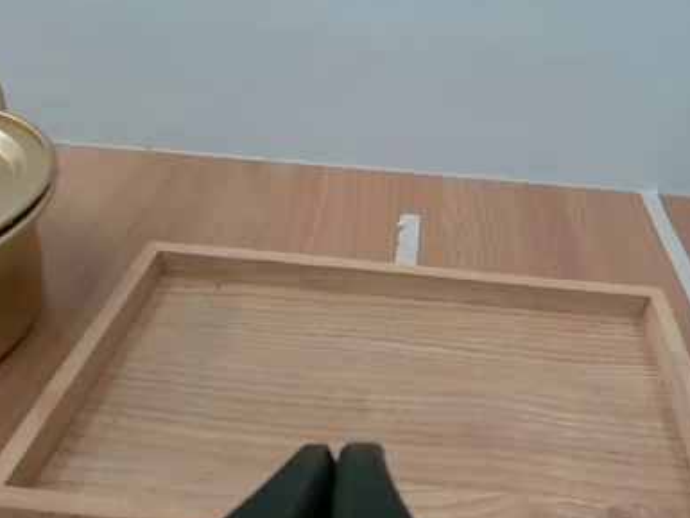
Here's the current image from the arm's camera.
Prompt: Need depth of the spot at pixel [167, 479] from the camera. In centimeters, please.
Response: Roughly 26.0 cm

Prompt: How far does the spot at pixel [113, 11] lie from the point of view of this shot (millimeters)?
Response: Roughly 458 mm

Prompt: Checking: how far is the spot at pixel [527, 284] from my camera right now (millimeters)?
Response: Roughly 339 mm

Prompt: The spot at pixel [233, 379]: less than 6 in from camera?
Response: No

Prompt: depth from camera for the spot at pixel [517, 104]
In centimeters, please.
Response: Roughly 45.3 cm

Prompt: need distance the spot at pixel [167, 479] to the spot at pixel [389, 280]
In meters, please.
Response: Roughly 0.143 m

